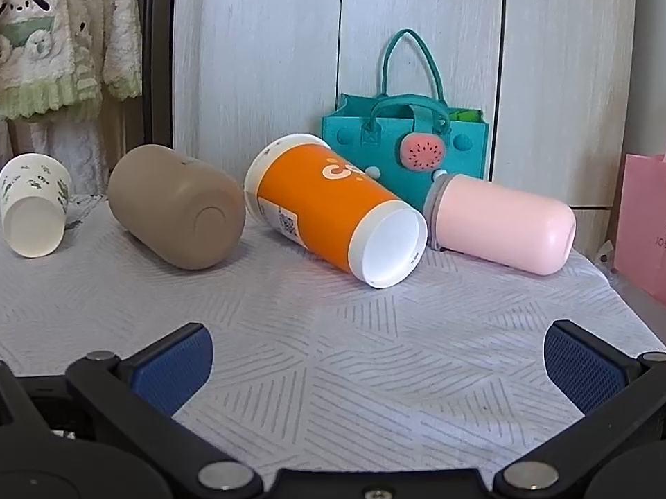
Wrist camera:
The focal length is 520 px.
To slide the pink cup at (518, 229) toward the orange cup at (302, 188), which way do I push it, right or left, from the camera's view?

Left.

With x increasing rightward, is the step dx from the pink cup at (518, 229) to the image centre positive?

No.

